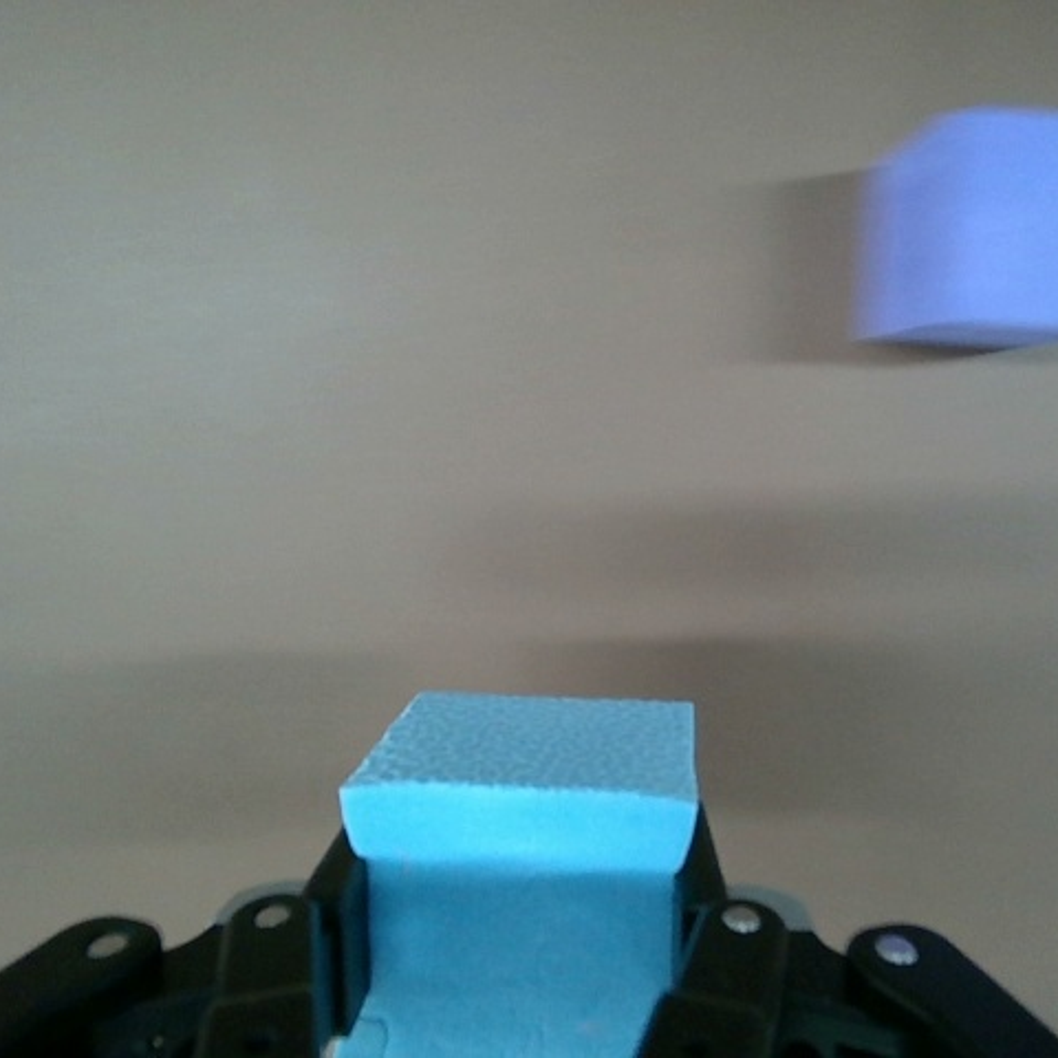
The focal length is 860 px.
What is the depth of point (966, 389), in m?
0.310
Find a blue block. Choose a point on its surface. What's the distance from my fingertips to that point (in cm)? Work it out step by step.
Where the fingertips would meet: at (535, 843), depth ≈ 16.4 cm
Blue block: at (521, 827), depth ≈ 13.3 cm
Forward = object depth - fingertip depth = 13.3 - 16.4 = -3.1 cm
Right of the fingertips ≈ 0.0 cm
Down from the fingertips ≈ -1.4 cm
Straight-line distance = √(forward² + right² + down²) = √((-3.1)² + 0.0² + (-1.4)²) = 3.4 cm
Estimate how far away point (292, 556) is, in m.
0.306
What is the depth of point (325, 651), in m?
0.312
